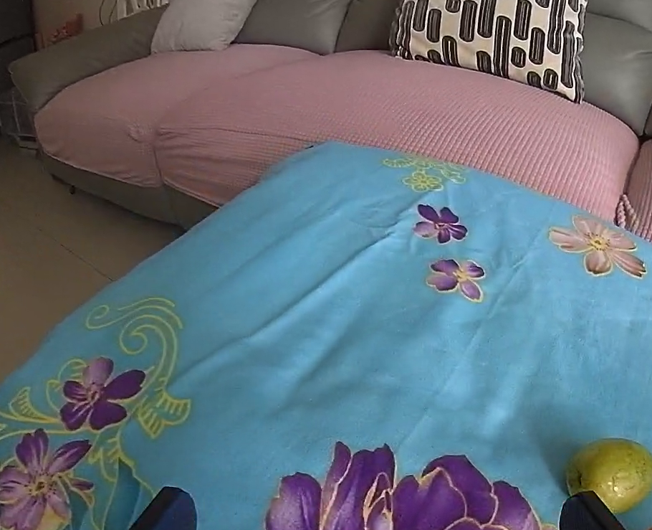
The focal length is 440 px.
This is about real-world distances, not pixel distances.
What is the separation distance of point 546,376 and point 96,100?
3.887ft

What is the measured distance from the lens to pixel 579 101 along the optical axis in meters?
0.681

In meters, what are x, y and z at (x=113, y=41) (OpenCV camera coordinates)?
(-0.740, -0.811, 1.269)

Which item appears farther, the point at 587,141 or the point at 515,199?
the point at 587,141

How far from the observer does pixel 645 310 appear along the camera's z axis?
0.852 feet

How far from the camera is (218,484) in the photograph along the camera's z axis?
0.592 feet

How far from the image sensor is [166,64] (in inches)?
42.16

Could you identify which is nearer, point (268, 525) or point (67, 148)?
point (268, 525)

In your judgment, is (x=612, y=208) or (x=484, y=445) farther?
(x=612, y=208)

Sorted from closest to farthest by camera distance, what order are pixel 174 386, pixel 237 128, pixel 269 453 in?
pixel 269 453 → pixel 174 386 → pixel 237 128

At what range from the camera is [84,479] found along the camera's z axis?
18.0 cm

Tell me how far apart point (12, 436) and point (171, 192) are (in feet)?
2.235

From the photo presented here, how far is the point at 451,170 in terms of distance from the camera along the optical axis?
0.408 meters

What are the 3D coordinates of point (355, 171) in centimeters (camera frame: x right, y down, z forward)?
(2.6, -8.8, 40.5)

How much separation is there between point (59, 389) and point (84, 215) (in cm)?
138.4

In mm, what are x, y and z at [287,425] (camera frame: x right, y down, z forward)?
(-20, 77, 203)

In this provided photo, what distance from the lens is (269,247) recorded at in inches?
12.41

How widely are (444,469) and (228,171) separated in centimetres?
59.5

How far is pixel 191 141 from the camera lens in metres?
0.724

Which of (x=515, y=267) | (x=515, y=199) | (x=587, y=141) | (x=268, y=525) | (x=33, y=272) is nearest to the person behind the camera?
(x=268, y=525)

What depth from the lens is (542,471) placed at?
177mm

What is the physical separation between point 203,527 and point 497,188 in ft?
1.175

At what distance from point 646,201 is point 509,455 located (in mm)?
439
